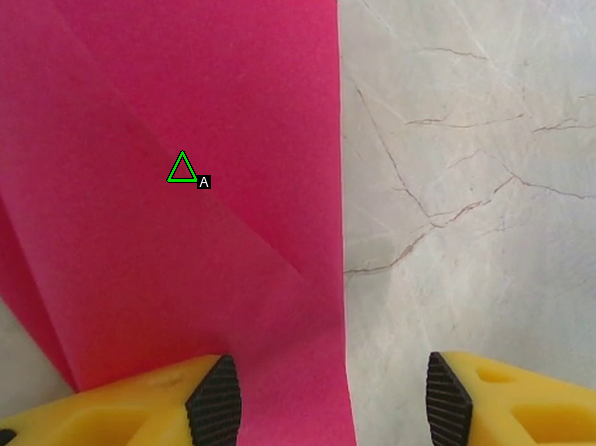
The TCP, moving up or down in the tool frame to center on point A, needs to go 1.6 inches up.
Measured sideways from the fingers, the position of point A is 1.0 inches to the left.
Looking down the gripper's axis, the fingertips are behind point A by 0.3 inches.
